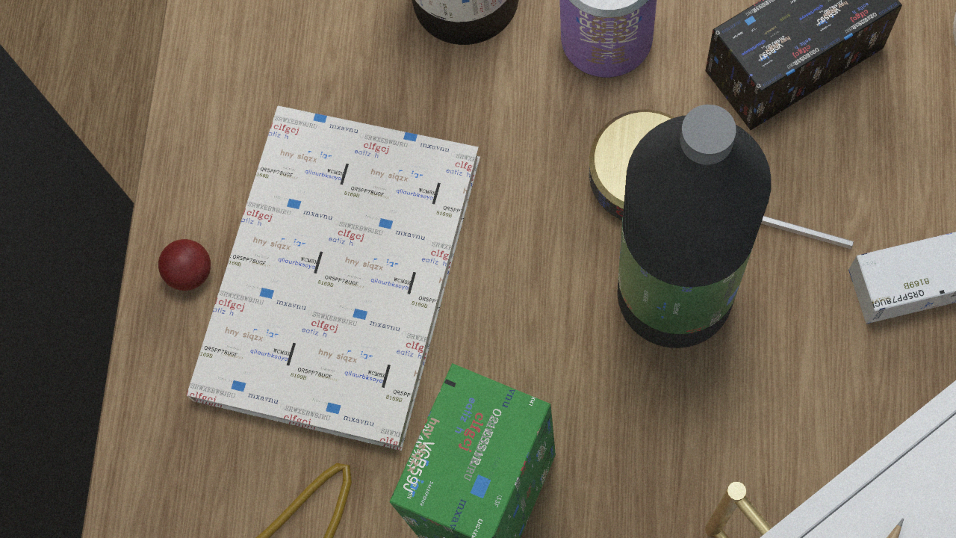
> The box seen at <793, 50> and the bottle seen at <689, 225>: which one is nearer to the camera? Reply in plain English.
In this photo, of the box seen at <793, 50> and the bottle seen at <689, 225>, the one closer to the camera is the bottle.
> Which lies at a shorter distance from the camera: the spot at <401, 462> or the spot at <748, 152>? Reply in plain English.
In this photo, of the spot at <401, 462> and the spot at <748, 152>, the one closer to the camera is the spot at <748, 152>.
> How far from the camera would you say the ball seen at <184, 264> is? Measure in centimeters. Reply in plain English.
The camera sees the ball seen at <184, 264> at a depth of 109.4 centimeters.
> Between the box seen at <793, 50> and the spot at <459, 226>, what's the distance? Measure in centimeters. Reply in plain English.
The direct distance between the box seen at <793, 50> and the spot at <459, 226> works out to 28.6 centimeters.
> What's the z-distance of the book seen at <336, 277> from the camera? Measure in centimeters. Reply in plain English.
Judging by eye, the book seen at <336, 277> is 110.1 centimeters from the camera.
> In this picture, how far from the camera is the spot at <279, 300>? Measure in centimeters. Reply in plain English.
The distance from the camera to the spot at <279, 300> is 109.9 centimeters.
